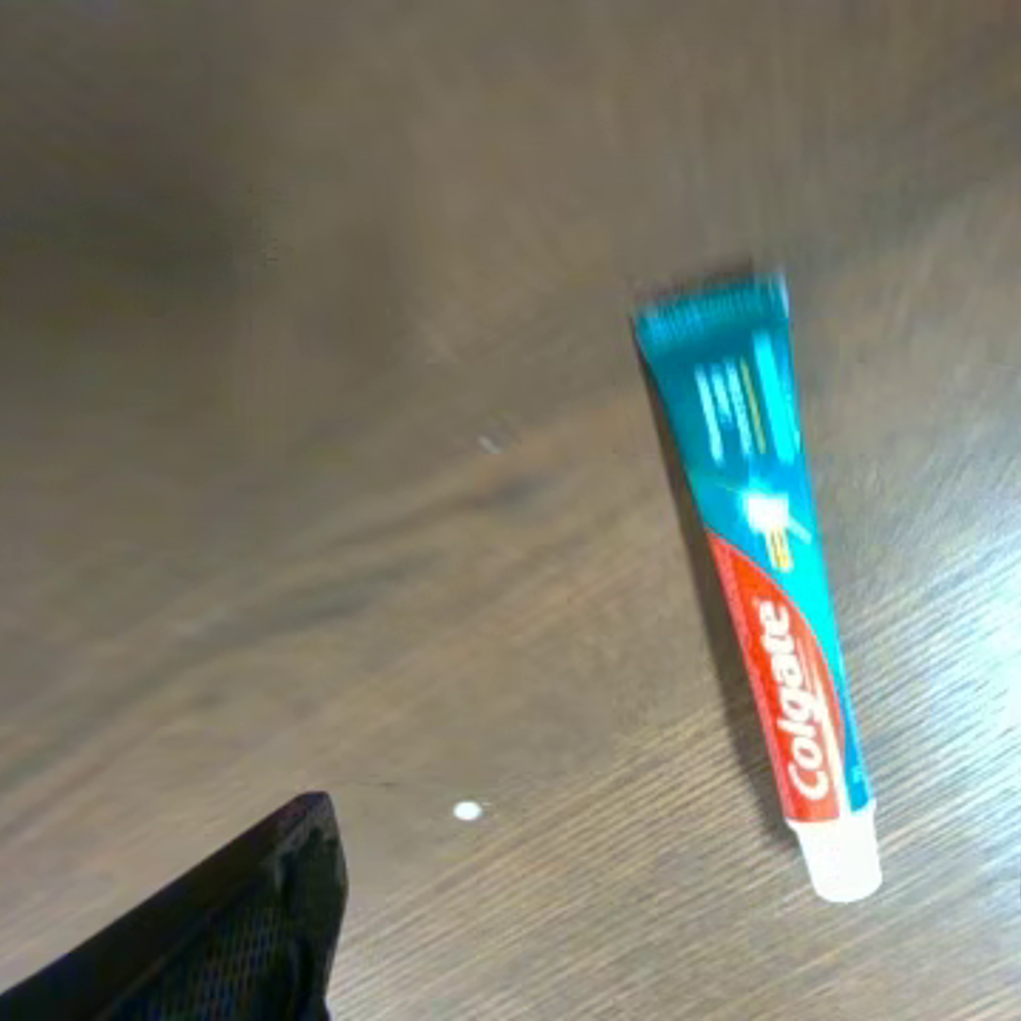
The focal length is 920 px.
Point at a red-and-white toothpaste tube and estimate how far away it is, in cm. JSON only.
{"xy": [710, 330], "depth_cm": 20.9}
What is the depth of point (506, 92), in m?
0.207
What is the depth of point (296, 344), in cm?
21.6
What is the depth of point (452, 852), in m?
0.237
